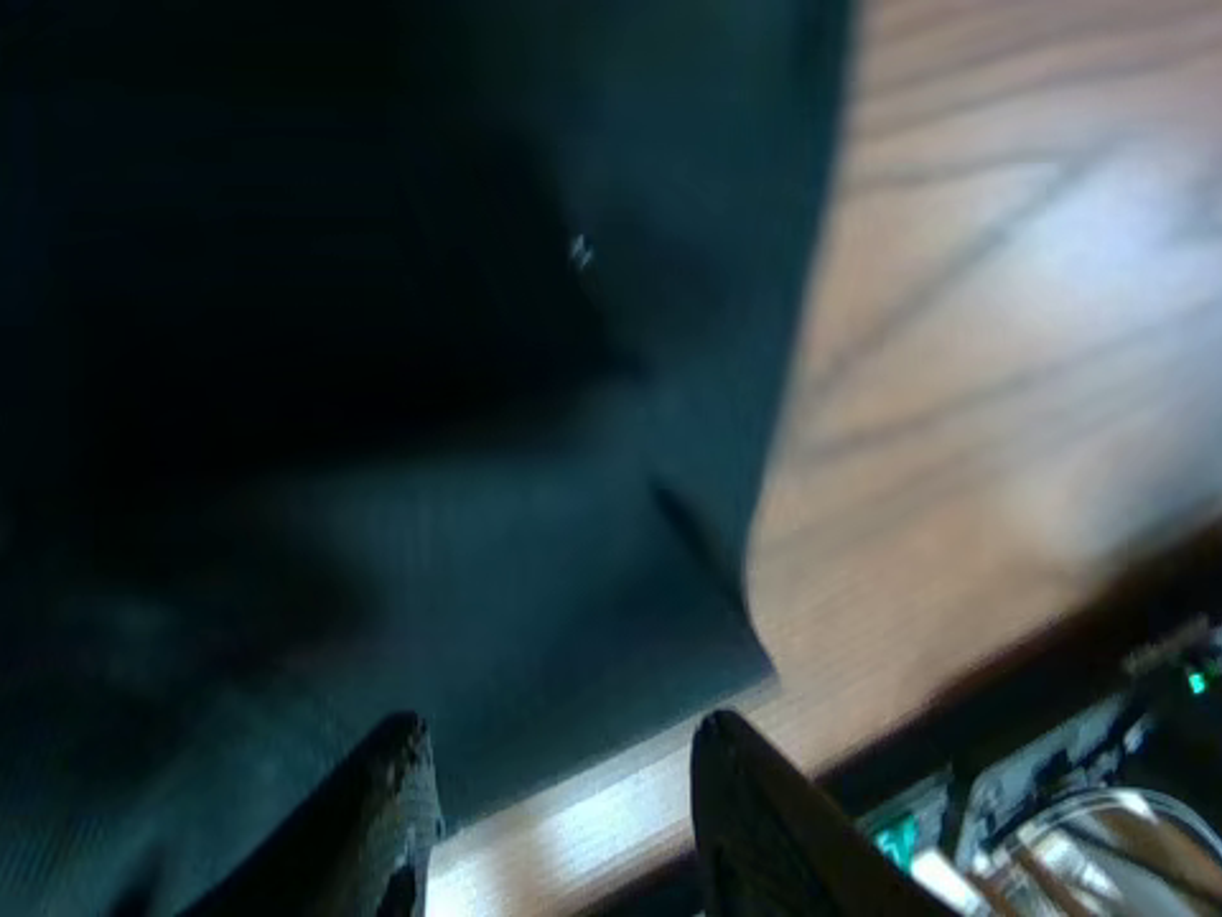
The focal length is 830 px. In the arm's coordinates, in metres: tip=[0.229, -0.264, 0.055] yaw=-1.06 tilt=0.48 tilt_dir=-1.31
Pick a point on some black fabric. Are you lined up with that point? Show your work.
Black fabric: pixel (271, 304)
Spot straight below the gripper: (385, 461)
Offset right in the image ≈ -0.013 m
Offset up in the image ≈ 0.032 m
Image right, in the arm's axes = (cos(yaw), sin(yaw)) = (cos(-1.06), sin(-1.06)) = (0.489, -0.872)
Image up, in the arm's axes = (-sin(yaw), cos(yaw)) = (0.872, 0.489)
Move = offset right * image right + offset up * image up = -0.013 * (0.489, -0.872) + 0.032 * (0.872, 0.489) = (0.022, 0.027) m
Goal = tip + move = (0.229, -0.264) + (0.022, 0.027) = (0.251, -0.237) m
Distance to move = sqrt(0.022^2 + 0.027^2) = 0.035 m
Lined up (within 0.02 m)? 0.035 >= 0.02, so no
